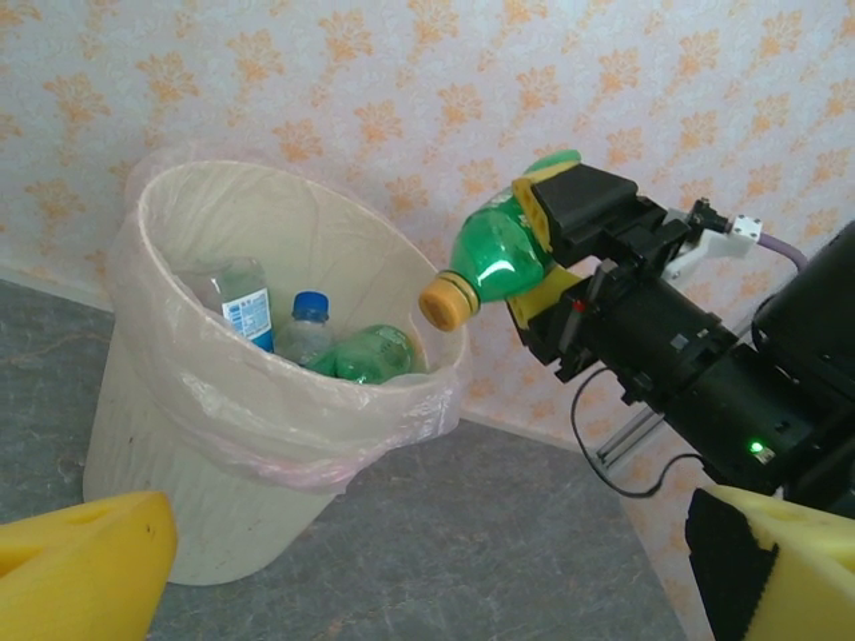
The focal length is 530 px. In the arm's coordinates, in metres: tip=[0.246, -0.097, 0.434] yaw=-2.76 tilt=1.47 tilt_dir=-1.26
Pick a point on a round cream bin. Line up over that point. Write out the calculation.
Round cream bin: at (147, 441)
Going straight down, the gripper lands: below the image
Gap right in the image ≈ -0.067 m
Gap up in the image ≈ 0.196 m
Image right, in the arm's axes = (cos(yaw), sin(yaw)) = (cos(-2.76), sin(-2.76)) = (-0.928, -0.372)
Image up, in the arm's axes = (-sin(yaw), cos(yaw)) = (0.372, -0.928)
Move = gap right × image right + gap up × image up = -0.067 × (-0.928, -0.372) + 0.196 × (0.372, -0.928) = (0.135, -0.157) m
Goal = tip + move = (0.246, -0.097) + (0.135, -0.157) = (0.381, -0.254) m
Distance to move = √(0.135² + (-0.157)²) = 0.207 m
Lined up before the move (within 0.02 m)? 0.207 ≥ 0.02, so no
